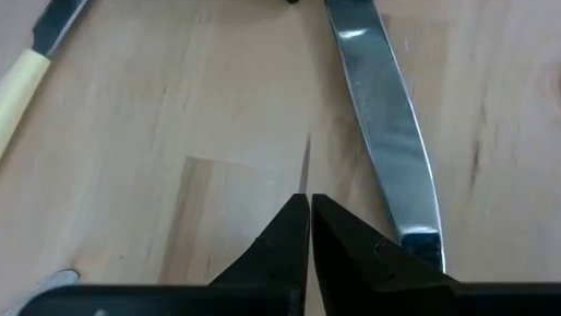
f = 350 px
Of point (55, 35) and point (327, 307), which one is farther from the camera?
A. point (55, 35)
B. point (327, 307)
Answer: A
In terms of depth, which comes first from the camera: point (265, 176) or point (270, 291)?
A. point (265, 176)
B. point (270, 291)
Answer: B
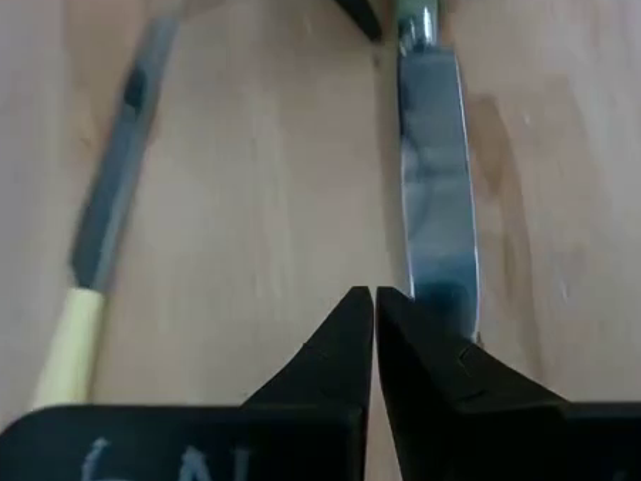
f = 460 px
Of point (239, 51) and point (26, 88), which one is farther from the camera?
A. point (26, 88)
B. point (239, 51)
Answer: A
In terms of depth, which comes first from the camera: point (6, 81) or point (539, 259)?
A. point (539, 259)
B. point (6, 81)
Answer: A
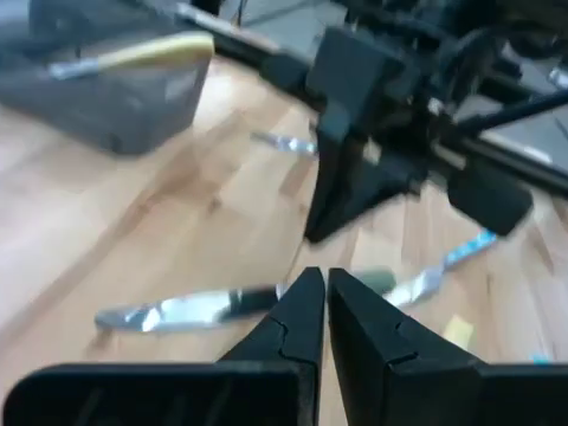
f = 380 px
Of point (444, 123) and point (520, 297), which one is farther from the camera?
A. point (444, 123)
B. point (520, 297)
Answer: B
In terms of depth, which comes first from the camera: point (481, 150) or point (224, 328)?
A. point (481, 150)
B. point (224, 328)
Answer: B
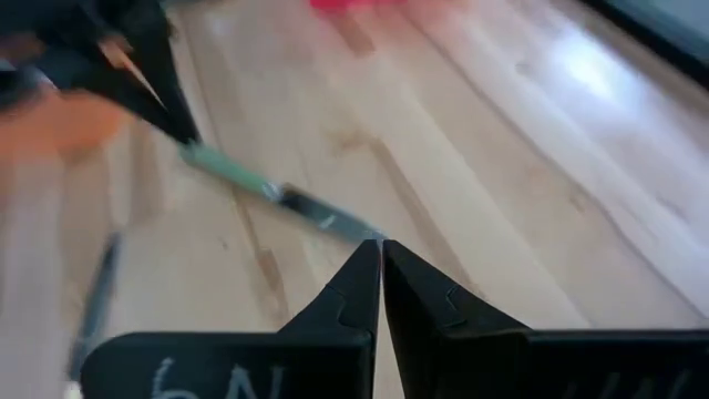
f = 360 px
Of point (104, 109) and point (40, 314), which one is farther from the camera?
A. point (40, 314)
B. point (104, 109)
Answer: B
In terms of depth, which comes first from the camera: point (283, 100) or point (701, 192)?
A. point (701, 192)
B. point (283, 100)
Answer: A
